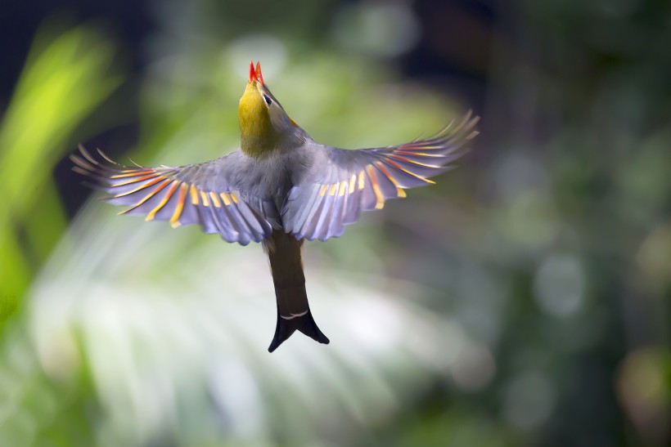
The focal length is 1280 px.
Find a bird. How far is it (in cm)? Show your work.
Location: (279, 189)
Edges: (89, 185), (452, 166)
Apparent size = √((452 − 89)² + (185 − 166)²) = 363 px
True size ≈ 18.0 cm
Distance from the camera = focal length × true size ÷ apparent size = 1280 × 18.0 ÷ 363 = 63.5 cm
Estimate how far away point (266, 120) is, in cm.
62.0
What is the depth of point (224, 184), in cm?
65.3
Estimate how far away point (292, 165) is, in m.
0.642
